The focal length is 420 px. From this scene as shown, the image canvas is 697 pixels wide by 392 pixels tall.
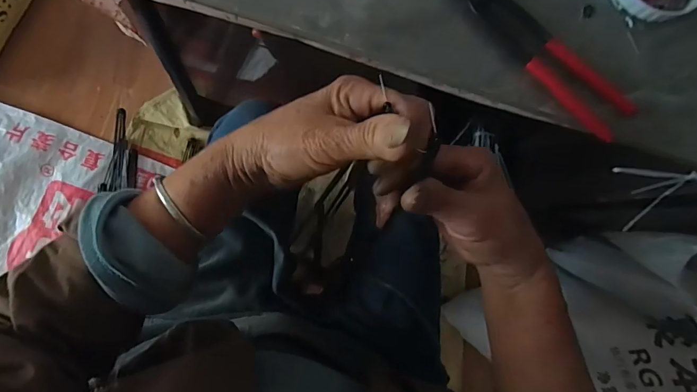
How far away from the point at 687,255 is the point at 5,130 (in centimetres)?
143.8

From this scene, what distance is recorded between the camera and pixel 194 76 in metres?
1.043

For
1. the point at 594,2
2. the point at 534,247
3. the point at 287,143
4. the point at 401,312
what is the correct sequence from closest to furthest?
the point at 287,143 → the point at 534,247 → the point at 594,2 → the point at 401,312

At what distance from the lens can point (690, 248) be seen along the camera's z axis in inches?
28.63

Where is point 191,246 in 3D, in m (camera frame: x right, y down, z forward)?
(-0.109, 0.034, 0.276)

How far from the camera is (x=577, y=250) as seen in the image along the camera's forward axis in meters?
1.071

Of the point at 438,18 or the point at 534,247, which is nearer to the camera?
the point at 534,247

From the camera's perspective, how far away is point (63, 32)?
1.011 meters

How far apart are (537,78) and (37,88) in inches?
45.86

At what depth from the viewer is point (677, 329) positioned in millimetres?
846

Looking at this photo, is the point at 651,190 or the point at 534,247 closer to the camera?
the point at 534,247

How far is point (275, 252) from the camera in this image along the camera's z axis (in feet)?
1.621

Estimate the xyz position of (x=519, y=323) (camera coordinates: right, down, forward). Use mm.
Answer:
(121, 92, 321)

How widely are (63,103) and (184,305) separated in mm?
889

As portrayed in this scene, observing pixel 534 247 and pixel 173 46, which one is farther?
pixel 173 46

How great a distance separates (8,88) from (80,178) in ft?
0.977

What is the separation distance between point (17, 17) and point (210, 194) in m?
1.115

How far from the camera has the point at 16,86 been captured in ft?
3.195

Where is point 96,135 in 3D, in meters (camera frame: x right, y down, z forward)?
(-0.651, -0.155, 1.003)

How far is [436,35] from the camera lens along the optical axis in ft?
1.201

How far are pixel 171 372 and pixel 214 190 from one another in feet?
0.367

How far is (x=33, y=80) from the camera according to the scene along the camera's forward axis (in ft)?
3.255

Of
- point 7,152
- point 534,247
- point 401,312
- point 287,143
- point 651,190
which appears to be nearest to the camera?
point 287,143
